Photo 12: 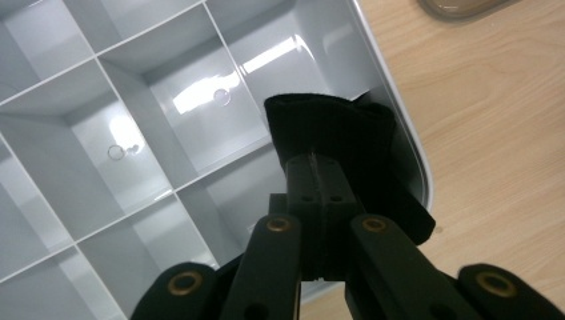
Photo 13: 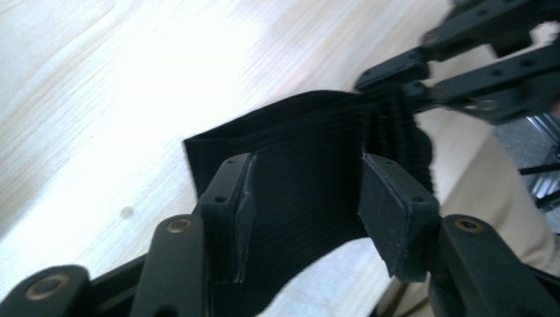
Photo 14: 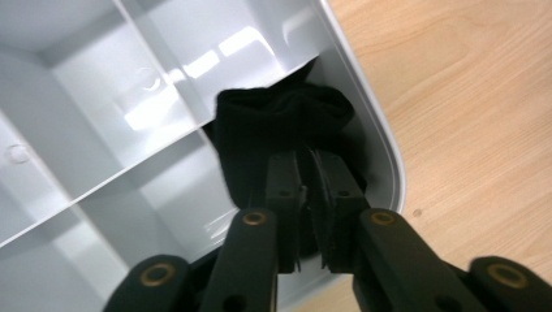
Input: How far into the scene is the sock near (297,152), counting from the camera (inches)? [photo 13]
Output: roughly 5.9 inches
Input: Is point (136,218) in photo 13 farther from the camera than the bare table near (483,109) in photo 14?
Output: nope
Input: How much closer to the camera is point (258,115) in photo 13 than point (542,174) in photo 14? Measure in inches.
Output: 1.6 inches
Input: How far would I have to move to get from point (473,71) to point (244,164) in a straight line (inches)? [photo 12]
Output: roughly 7.3 inches
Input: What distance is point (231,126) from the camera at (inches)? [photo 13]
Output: roughly 6.4 inches
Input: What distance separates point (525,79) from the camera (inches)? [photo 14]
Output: roughly 7.5 inches
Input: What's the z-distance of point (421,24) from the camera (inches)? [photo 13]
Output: roughly 8.1 inches
